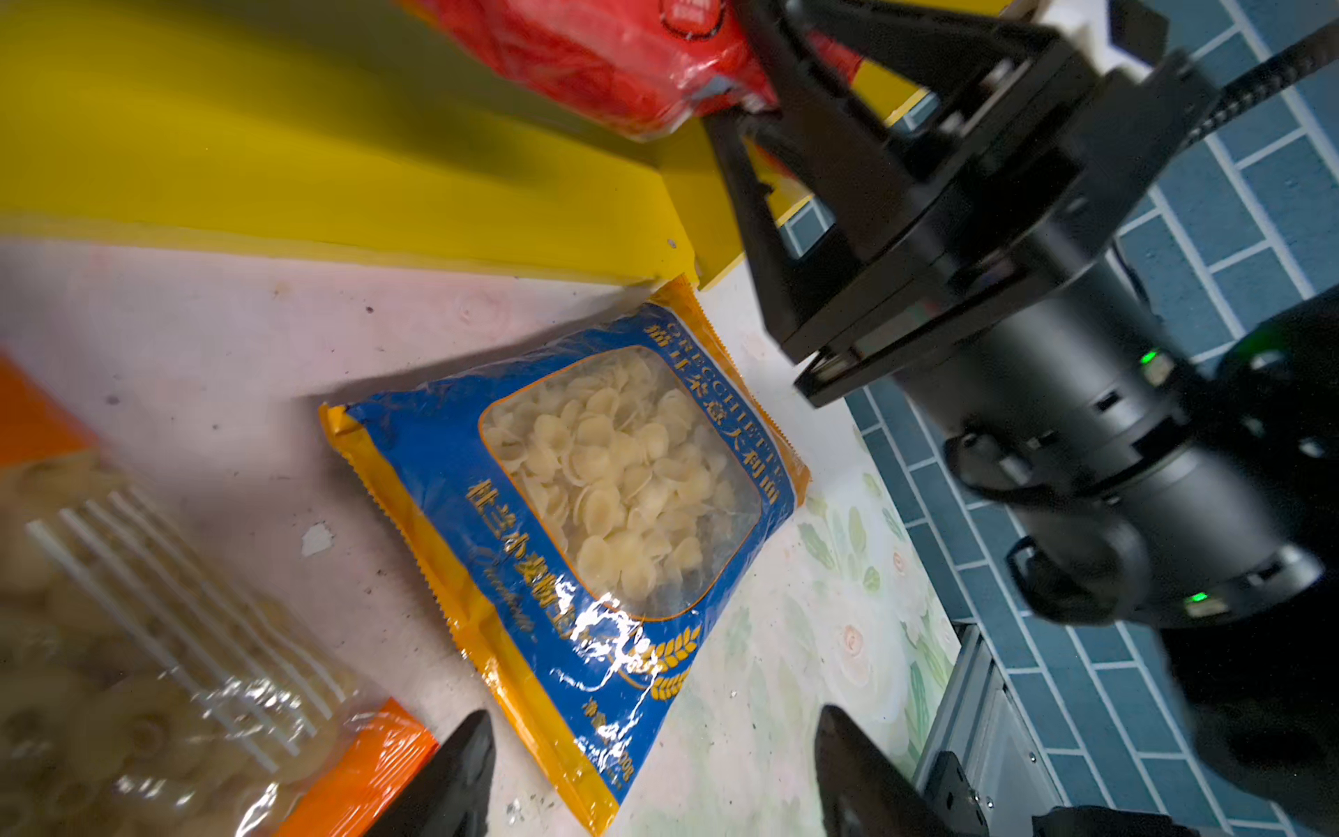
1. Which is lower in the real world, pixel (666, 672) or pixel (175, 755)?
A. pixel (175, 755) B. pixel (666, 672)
A
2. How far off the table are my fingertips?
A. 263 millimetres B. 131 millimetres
B
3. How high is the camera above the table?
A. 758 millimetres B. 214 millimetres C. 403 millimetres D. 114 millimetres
B
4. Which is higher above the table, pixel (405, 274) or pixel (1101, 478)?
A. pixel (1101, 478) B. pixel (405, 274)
A
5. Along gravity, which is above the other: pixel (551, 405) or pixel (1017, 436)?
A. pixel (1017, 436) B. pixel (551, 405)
A
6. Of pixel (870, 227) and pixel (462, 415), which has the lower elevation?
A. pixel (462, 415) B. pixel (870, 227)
A
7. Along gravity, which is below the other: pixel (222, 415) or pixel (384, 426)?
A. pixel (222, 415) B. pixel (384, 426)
A
